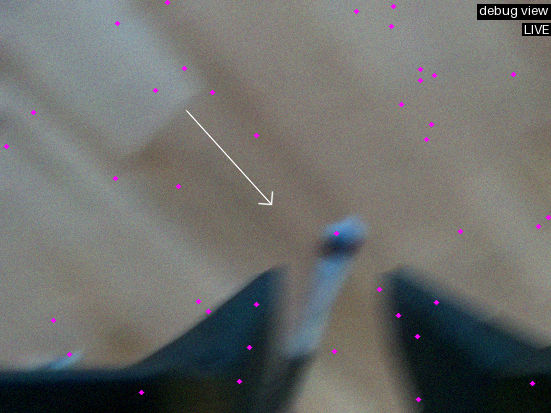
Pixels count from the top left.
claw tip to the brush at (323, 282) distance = 3.8 centimetres
